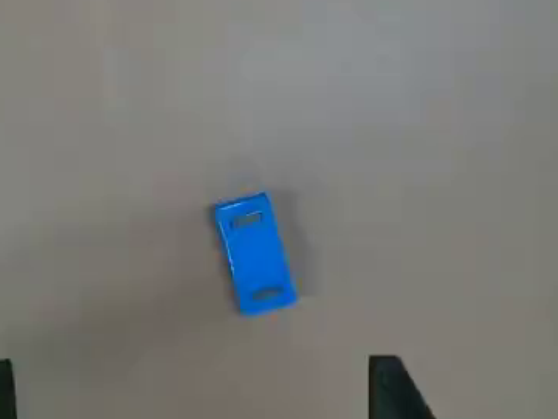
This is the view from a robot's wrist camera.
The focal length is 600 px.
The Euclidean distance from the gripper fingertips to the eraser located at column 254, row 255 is 0.405 m.
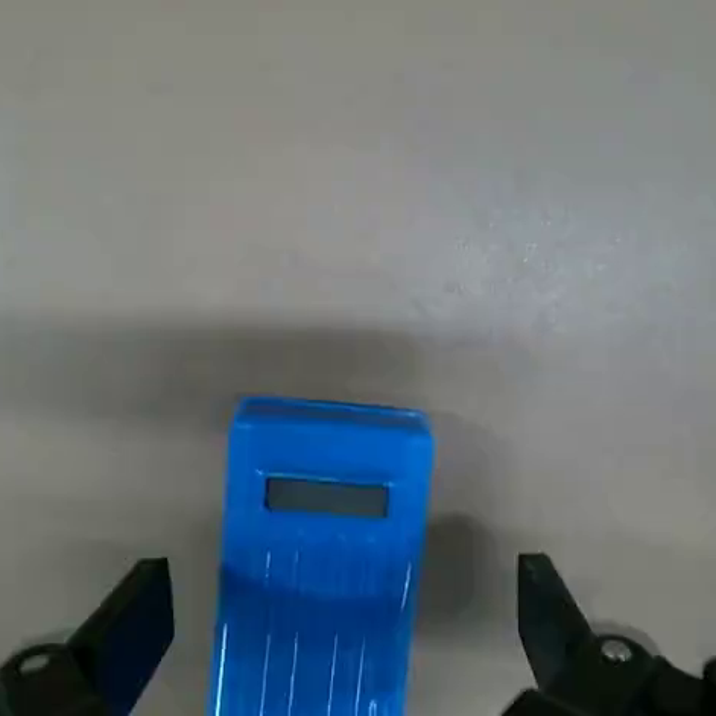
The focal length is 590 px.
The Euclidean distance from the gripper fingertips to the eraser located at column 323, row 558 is 0.011 m.
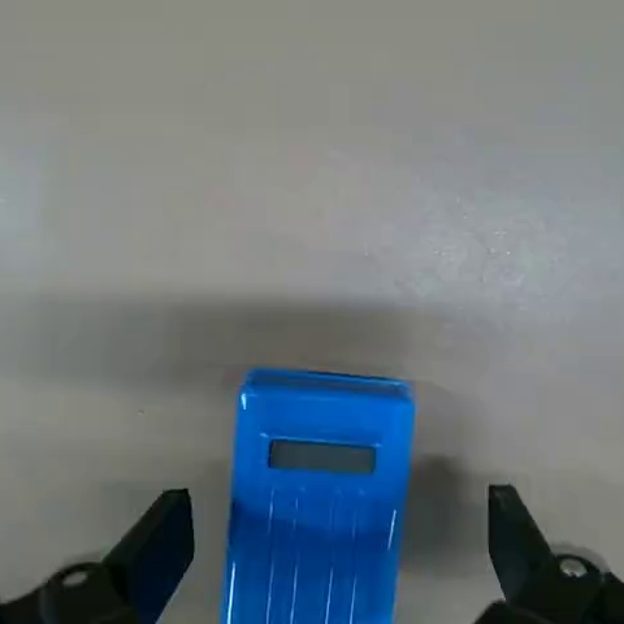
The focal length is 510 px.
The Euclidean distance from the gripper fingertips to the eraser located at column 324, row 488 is 0.014 m.
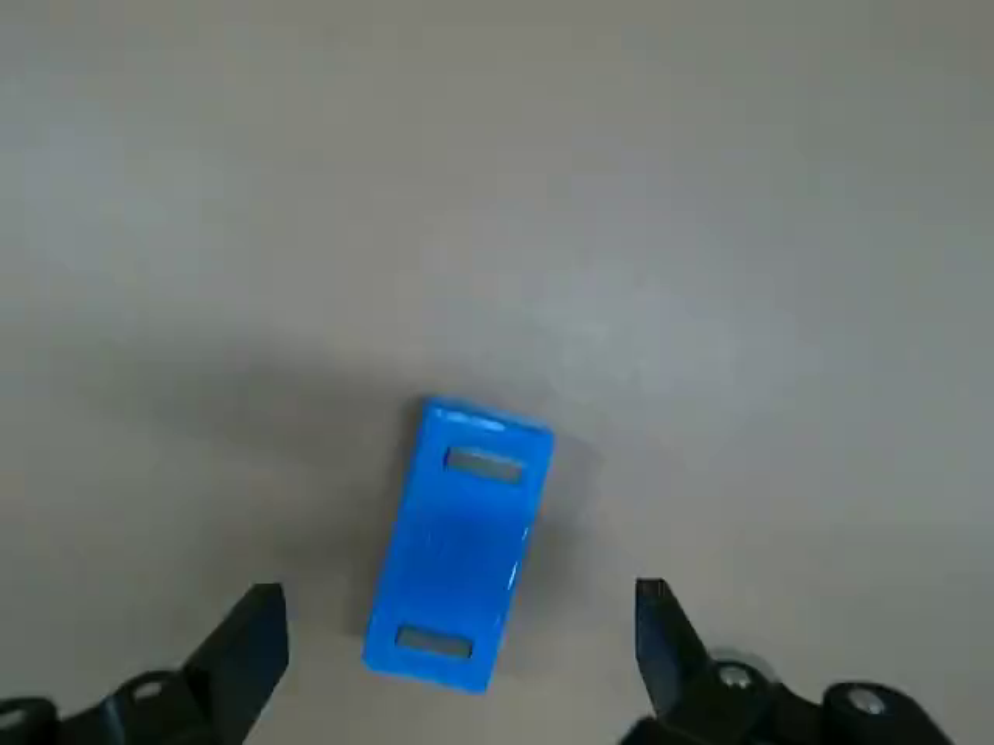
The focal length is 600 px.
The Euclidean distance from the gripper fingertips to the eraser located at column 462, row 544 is 0.074 m.
